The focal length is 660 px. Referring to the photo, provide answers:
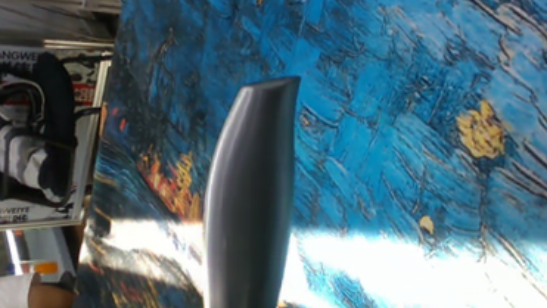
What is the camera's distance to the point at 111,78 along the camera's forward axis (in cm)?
62.8

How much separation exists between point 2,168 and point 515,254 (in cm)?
268.6

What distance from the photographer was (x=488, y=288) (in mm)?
263

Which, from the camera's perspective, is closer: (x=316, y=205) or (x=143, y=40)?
(x=316, y=205)

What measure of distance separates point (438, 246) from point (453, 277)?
0.046 ft

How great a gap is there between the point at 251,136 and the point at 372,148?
17.4 centimetres

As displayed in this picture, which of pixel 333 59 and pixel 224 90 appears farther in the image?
pixel 224 90

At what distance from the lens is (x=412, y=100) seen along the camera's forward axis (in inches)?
11.58

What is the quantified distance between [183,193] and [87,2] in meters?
1.73

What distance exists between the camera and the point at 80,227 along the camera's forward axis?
13.765 ft

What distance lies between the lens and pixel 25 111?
2.91m

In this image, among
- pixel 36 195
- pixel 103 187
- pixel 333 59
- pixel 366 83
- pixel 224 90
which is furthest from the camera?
pixel 36 195

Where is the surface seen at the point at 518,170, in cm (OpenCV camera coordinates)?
(8.9, 0.6, 24.7)

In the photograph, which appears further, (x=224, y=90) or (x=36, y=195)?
(x=36, y=195)

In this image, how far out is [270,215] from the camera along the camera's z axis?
5.94 inches

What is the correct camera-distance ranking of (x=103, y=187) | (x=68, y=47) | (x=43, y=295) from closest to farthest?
(x=103, y=187)
(x=43, y=295)
(x=68, y=47)

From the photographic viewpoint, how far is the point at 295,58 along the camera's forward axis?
14.59 inches

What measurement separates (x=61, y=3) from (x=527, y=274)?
201.8cm

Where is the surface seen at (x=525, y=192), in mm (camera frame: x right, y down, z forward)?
(91, 14, 245)

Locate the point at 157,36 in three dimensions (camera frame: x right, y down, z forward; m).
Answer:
(-0.096, -0.097, 0.543)

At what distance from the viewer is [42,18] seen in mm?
3004

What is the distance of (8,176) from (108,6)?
0.88m

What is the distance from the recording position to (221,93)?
447 millimetres
